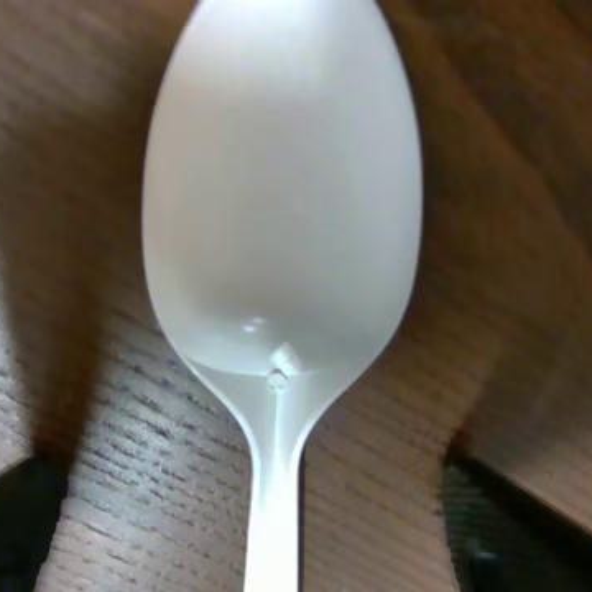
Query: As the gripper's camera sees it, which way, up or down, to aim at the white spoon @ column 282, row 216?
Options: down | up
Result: up
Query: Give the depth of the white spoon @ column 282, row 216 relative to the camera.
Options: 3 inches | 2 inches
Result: 3 inches
